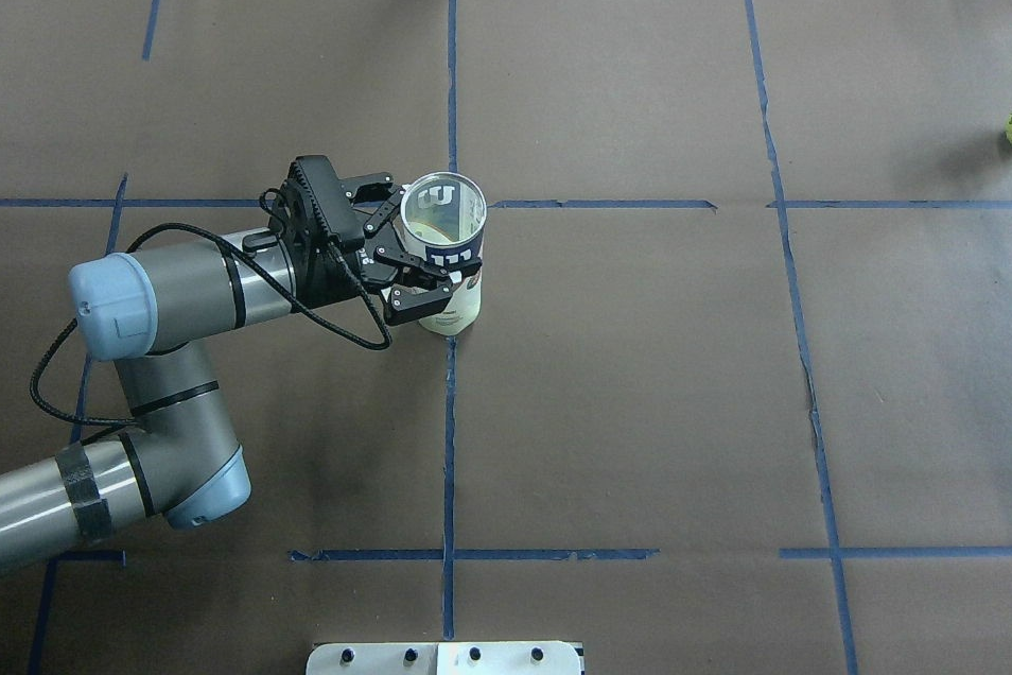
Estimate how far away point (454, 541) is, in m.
0.763
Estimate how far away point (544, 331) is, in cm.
84.4
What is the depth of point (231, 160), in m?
0.919
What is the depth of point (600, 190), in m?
0.903
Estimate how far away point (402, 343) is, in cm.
83.5
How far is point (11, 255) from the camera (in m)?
0.867
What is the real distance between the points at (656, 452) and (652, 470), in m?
0.019
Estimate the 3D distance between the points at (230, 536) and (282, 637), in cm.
11.2
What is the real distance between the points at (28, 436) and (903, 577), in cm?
92.4
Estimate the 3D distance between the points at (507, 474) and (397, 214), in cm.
30.7
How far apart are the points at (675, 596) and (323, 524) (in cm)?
36.3
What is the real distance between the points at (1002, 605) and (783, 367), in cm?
30.5
